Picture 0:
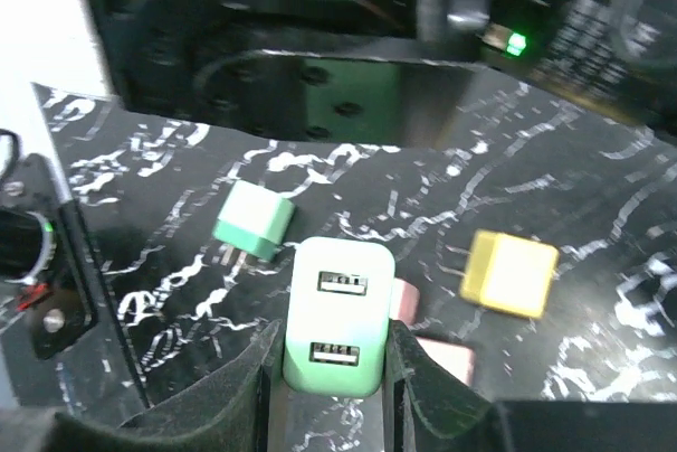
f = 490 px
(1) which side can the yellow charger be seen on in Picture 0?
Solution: Right.
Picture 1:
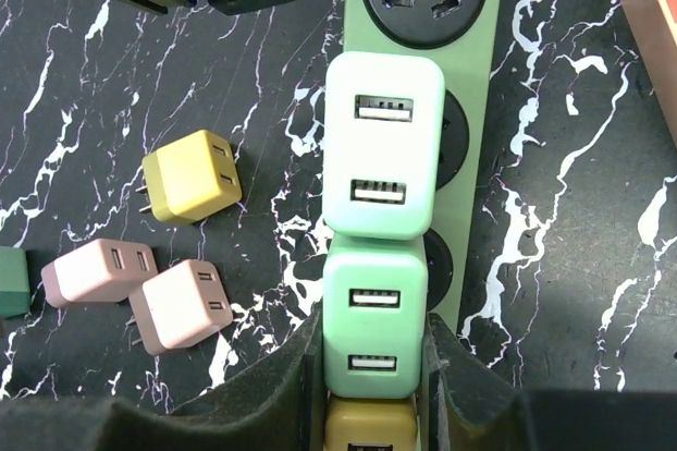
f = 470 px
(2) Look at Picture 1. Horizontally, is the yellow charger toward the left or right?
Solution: Left.
